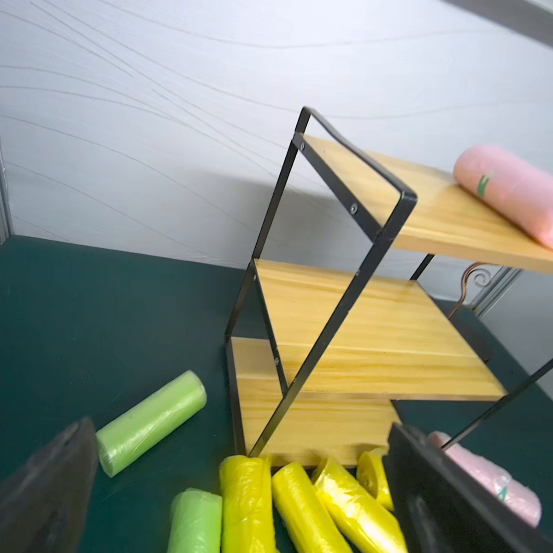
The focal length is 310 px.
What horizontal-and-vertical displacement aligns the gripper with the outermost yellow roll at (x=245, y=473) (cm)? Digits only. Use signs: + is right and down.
[+0.3, +26.1]
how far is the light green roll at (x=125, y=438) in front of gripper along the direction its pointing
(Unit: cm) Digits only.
16.7
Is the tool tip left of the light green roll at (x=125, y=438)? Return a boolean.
false
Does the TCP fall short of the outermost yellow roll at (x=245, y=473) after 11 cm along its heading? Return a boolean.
true
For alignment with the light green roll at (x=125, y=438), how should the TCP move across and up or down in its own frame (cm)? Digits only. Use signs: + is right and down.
[-13.2, +22.9]
